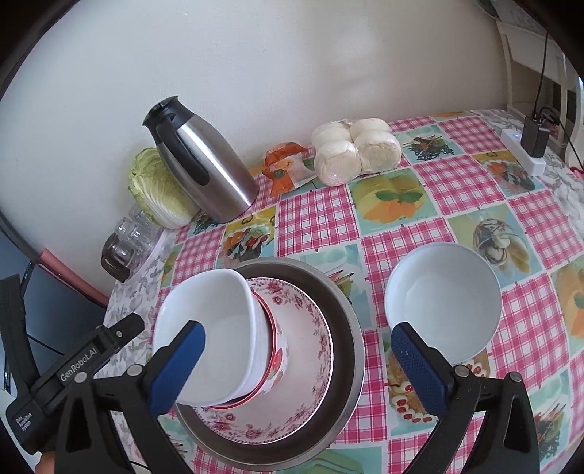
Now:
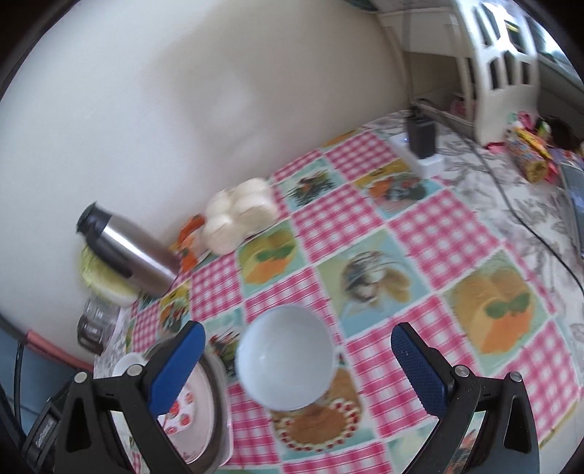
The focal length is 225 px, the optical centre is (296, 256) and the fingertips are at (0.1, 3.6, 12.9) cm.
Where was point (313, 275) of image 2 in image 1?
[446, 226]
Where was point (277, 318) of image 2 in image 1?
[438, 255]
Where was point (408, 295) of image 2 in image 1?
[528, 268]
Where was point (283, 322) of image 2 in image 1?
[443, 260]
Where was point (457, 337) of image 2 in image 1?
[558, 314]
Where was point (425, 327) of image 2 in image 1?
[539, 299]
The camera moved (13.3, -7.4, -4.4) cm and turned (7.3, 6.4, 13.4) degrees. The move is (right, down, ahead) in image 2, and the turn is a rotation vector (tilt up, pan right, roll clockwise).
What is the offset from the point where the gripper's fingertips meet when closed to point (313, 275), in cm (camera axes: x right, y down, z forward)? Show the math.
In image 1: (446, 226)
Lens distortion: too large to triangulate
Estimated depth ≈ 31.4 cm
Right of the camera = (x - centre x) · depth / focal length = (313 - 296) · 31.4 / 225 = 2.4 cm
Down from the camera = (y - centre y) · depth / focal length = (275 - 256) · 31.4 / 225 = 2.7 cm
From the fingertips = (right, down, depth) - fingertips = (2.4, 2.7, 31.4) - (0.1, 3.6, 12.9) = (2.3, -0.9, 18.5) cm
Between the fingers? no
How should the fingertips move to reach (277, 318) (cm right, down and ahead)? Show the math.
In image 1: (438, 255)
Lens distortion: too large to triangulate
Estimated depth ≈ 24.9 cm
Right of the camera = (x - centre x) · depth / focal length = (277 - 296) · 24.9 / 225 = -2.1 cm
Down from the camera = (y - centre y) · depth / focal length = (318 - 256) · 24.9 / 225 = 6.9 cm
From the fingertips = (right, down, depth) - fingertips = (-2.1, 6.9, 24.9) - (0.1, 3.6, 12.9) = (-2.2, 3.3, 12.0) cm
Between the fingers? no
